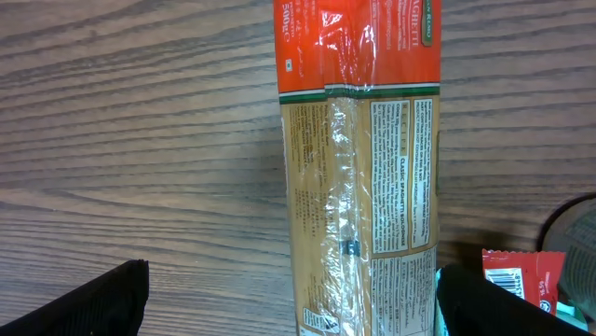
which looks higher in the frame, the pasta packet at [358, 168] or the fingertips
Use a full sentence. The pasta packet at [358, 168] is higher in the frame.
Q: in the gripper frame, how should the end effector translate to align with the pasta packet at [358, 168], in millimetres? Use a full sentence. You point straight at the pasta packet at [358, 168] after moving 30 millimeters right and 11 millimeters up.
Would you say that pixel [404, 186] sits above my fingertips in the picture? Yes.
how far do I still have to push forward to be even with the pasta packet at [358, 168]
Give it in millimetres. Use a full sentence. Ignoring sideways offset, the pasta packet at [358, 168] is ahead of the fingertips along the gripper's pointing direction by 59 millimeters.
